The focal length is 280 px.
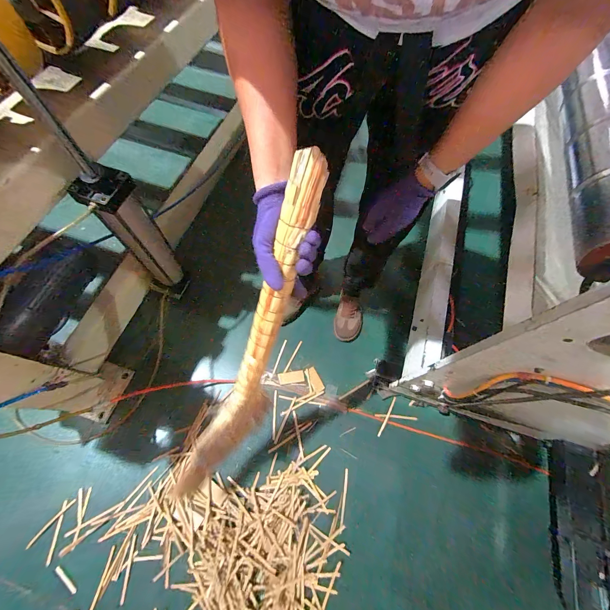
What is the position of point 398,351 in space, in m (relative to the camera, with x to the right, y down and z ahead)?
(0.335, 0.168, 1.000)

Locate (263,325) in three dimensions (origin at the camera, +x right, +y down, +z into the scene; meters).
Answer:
(-0.067, 0.033, 0.443)

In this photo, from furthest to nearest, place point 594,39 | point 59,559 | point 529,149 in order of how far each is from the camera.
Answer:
point 59,559 → point 529,149 → point 594,39

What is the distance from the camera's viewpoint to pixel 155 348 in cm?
97.7

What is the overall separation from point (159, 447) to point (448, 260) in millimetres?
1068

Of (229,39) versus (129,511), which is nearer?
(229,39)

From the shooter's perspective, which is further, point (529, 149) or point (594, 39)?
point (529, 149)

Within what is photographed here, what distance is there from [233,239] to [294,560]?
43.34 inches

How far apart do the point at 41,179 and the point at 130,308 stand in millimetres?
513

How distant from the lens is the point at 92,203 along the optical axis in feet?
1.93

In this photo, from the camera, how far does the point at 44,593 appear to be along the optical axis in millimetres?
720

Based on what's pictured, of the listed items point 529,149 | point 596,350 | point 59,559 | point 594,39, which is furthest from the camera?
point 59,559

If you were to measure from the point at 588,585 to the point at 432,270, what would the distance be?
866 mm

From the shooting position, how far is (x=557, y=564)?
749 mm

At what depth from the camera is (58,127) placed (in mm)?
487

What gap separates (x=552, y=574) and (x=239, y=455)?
91.2cm

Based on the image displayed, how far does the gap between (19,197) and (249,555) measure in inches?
39.50

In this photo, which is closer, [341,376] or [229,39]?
[229,39]

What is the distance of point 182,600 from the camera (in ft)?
2.39

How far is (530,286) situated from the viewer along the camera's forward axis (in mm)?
461

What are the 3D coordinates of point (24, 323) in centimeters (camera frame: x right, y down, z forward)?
(-67.7, 4.4, 67.2)

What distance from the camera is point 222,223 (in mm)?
1172

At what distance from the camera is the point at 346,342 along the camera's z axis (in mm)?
1042
